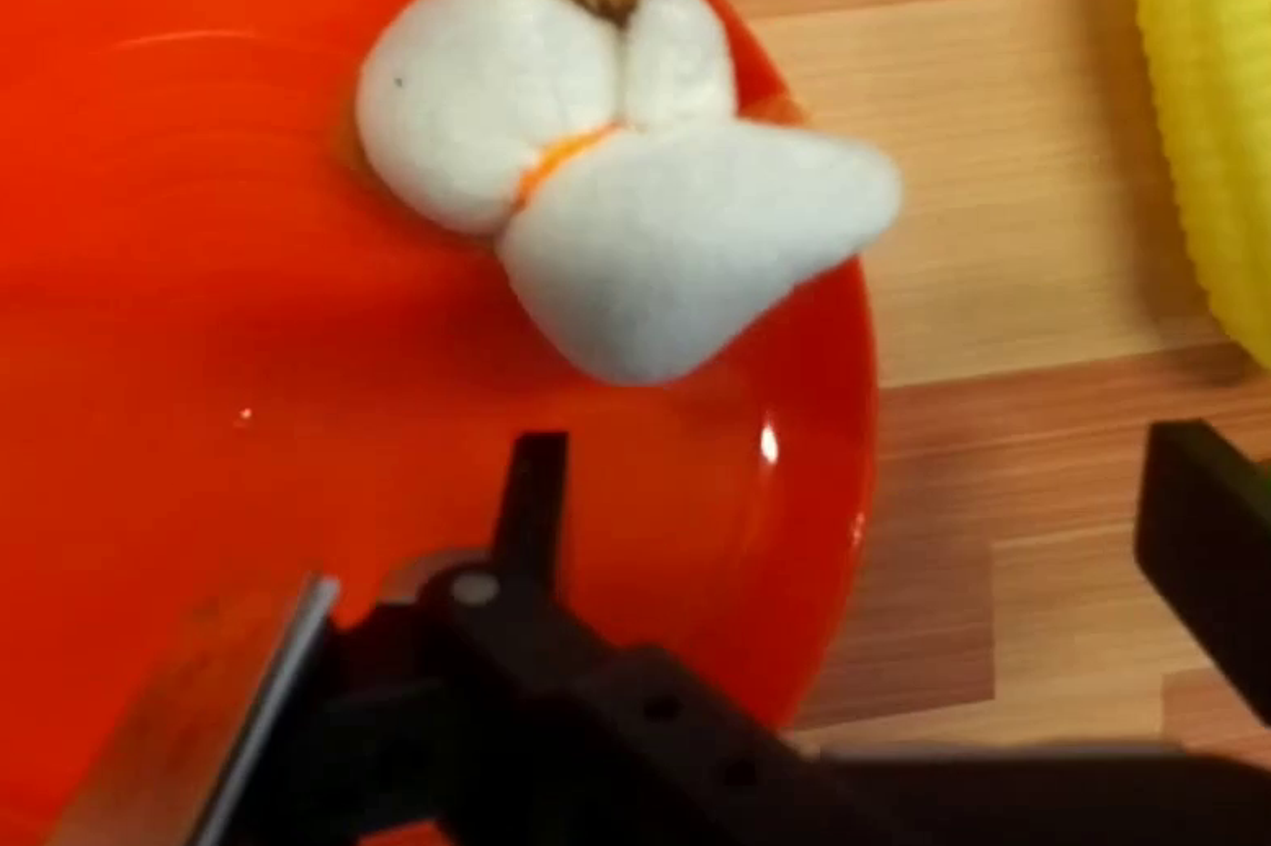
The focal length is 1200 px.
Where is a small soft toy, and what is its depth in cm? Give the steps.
Location: (557, 138)
Opposite edges: (505, 265), (725, 34)
Size in the image = sqrt((725 - 505)^2 + (265 - 34)^2) = 319 px
Actual size ≈ 4.0 cm
Depth = focal length * actual size / size in the image = 1200 * 4.0 / 319 = 15.0 cm
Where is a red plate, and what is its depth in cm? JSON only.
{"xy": [64, 374], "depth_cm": 18.1}
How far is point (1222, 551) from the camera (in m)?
0.141
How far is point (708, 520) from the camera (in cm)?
19.9
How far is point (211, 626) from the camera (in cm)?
10.9
